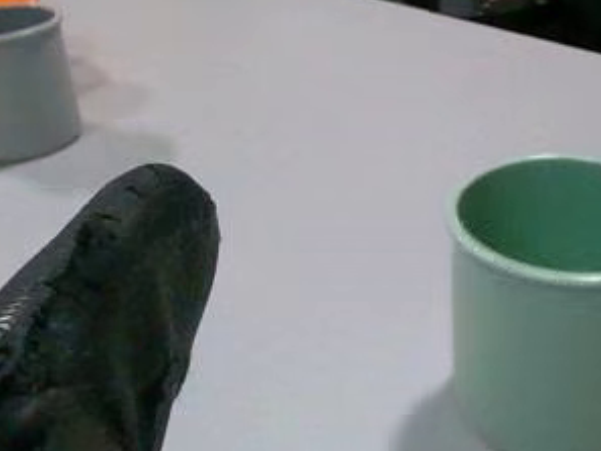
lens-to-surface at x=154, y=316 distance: 84 mm
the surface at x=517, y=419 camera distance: 261 mm
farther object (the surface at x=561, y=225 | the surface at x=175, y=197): the surface at x=561, y=225
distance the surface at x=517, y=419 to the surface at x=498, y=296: 47 mm
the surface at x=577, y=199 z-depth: 286 mm
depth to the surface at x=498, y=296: 241 mm
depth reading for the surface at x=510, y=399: 259 mm
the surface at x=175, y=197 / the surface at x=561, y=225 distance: 226 mm
